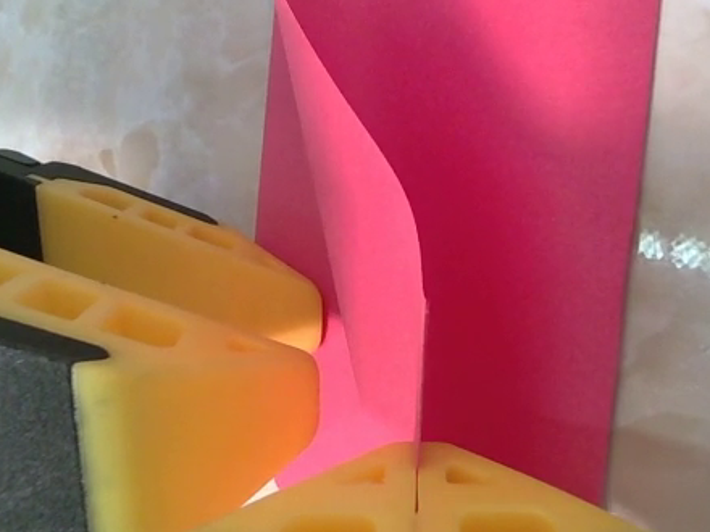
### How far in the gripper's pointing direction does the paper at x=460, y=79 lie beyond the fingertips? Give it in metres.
0.05

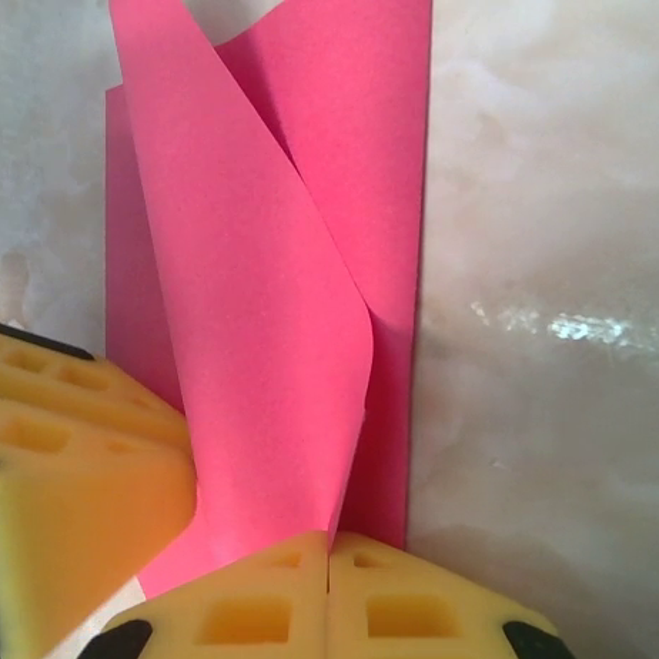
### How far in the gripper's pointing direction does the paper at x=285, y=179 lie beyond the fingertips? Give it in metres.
0.03

